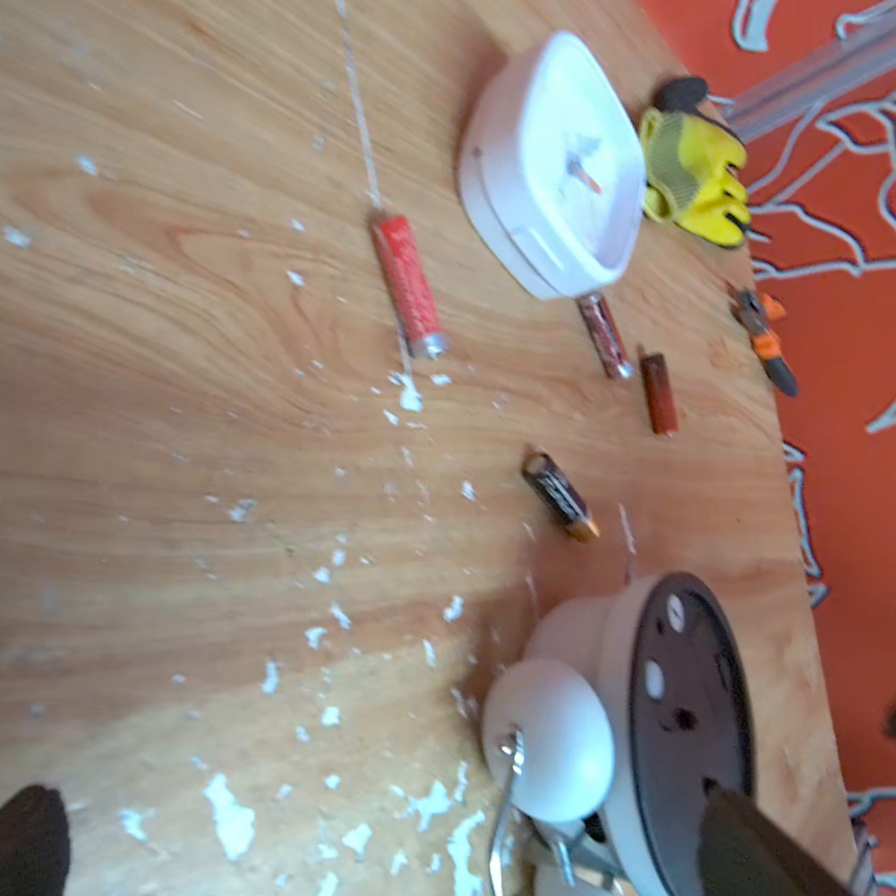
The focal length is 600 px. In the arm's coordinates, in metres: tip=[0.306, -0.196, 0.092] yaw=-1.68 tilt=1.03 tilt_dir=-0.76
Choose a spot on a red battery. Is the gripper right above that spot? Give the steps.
Red battery: at (397, 249)
Where the gripper would land: (180, 766)
Offset right in the picture ~ 0.060 m
Offset up in the picture ~ 0.158 m
Picture right, in the arm's axes = (cos(yaw), sin(yaw)) = (cos(-1.68), sin(-1.68)) = (-0.109, -0.994)
Picture up, in the arm's axes = (-sin(yaw), cos(yaw)) = (0.994, -0.109)
Move = offset right * picture right + offset up * picture up = 0.060 * (-0.109, -0.994) + 0.158 * (0.994, -0.109) = (0.151, -0.077) m
Target = tip + move = (0.306, -0.196) + (0.151, -0.077) = (0.457, -0.273) m
Distance to move = sqrt(0.151**2 + (-0.077)**2) = 0.169 m
Lined up (within 0.02 m)? 0.169 >= 0.02, so no
